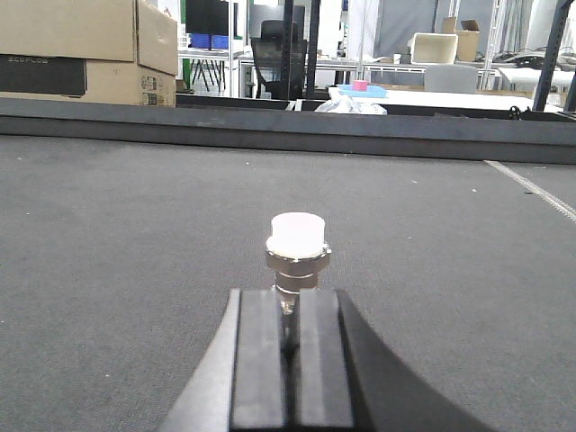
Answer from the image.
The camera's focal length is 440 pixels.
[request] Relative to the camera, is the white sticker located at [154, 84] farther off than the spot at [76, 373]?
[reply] yes
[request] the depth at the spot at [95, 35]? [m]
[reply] approximately 0.890 metres
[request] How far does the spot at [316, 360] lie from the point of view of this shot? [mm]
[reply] approximately 85 millimetres
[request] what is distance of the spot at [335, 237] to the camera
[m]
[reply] approximately 0.534 metres
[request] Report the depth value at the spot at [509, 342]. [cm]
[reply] approximately 35.9 centimetres
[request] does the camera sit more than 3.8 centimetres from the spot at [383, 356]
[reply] yes
